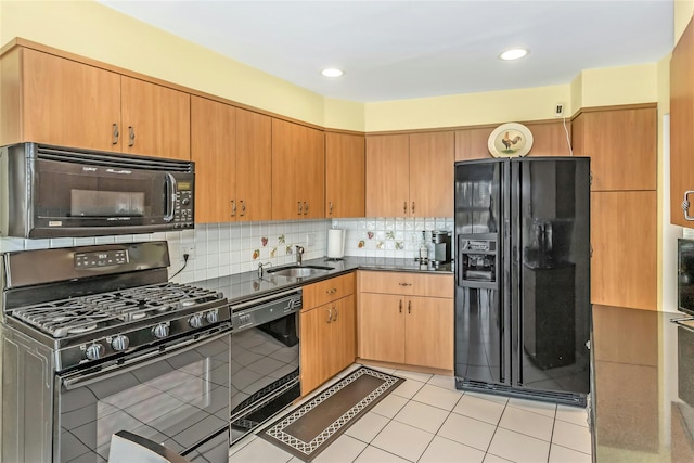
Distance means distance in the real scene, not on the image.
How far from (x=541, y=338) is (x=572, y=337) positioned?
0.21 meters

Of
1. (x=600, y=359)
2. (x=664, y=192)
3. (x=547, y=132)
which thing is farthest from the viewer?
(x=547, y=132)

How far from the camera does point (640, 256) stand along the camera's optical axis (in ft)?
9.73

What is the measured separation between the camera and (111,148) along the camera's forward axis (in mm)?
2057

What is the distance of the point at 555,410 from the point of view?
289 cm

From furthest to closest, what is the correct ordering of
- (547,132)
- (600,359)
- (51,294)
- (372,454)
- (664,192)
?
(547,132) → (664,192) → (372,454) → (51,294) → (600,359)

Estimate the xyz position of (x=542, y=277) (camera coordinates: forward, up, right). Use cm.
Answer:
(297, -33, 142)

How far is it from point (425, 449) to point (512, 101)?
288 cm

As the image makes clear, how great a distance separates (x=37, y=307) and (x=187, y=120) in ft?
4.10

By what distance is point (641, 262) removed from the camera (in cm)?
296

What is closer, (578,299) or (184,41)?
(184,41)

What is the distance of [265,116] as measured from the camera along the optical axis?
306 cm

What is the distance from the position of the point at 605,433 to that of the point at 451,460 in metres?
1.54

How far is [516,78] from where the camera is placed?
329 cm

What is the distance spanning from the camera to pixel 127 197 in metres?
2.04

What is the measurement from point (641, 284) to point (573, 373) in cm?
82

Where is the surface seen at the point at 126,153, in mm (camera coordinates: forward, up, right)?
(2094, 401, -1133)

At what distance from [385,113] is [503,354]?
241 cm

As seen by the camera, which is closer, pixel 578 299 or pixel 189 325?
pixel 189 325

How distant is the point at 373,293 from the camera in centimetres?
362

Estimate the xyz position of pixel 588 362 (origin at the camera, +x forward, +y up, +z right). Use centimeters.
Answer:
(291, -94, 172)

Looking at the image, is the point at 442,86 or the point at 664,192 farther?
the point at 442,86

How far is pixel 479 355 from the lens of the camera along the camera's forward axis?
3.14 meters
